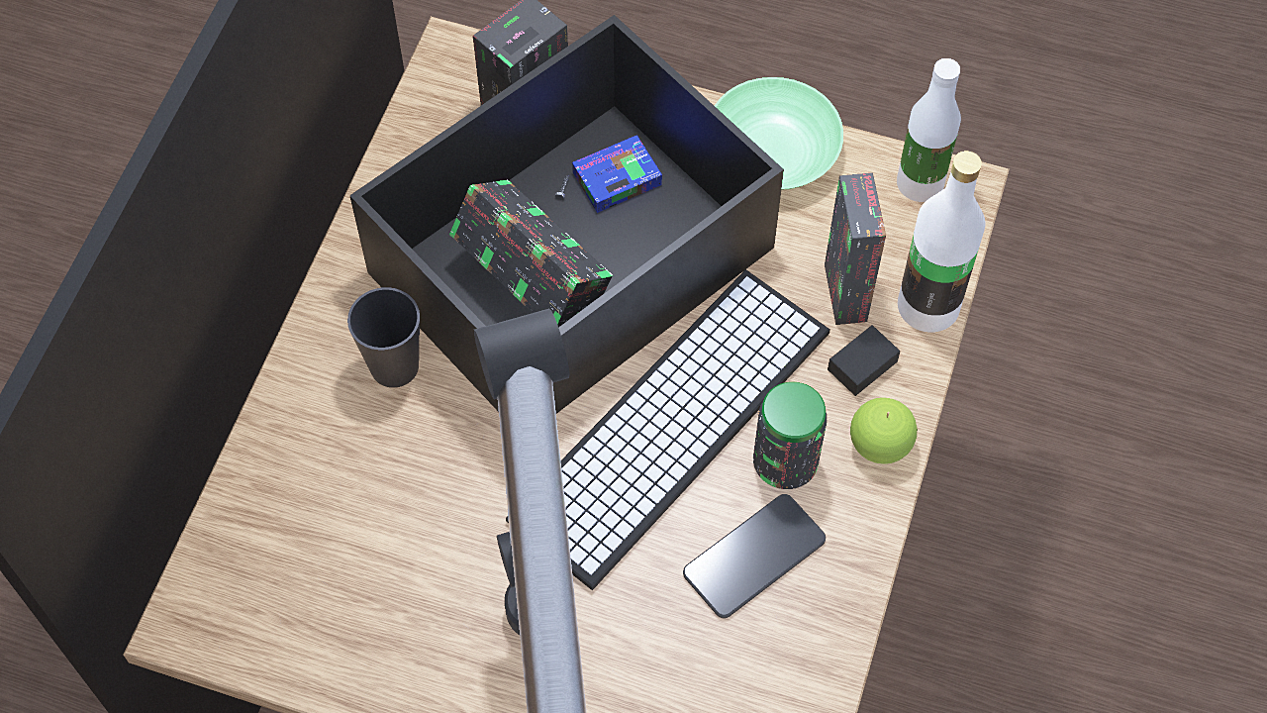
The keyboard near (679, 420) lies at roughly 2.19 m from the camera.
The box near (617, 173) lies at roughly 2.35 m from the camera.
The distance of point (567, 289) from the keyboard near (679, 420) is about 0.20 m.
Between the bowl near (787, 125) and point (1236, 64), the one that lies farther from the camera is point (1236, 64).
As far as I can tell, point (476, 384) is 2.22 m from the camera.
